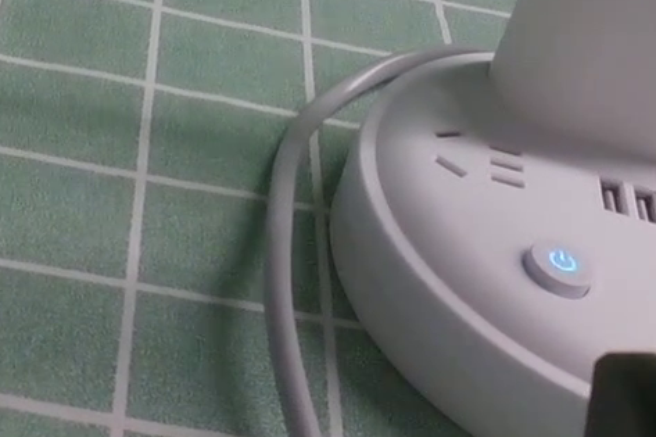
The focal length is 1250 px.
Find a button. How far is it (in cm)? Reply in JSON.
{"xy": [559, 267], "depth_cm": 28.5}
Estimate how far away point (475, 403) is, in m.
0.283
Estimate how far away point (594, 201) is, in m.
0.310
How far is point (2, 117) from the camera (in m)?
0.346
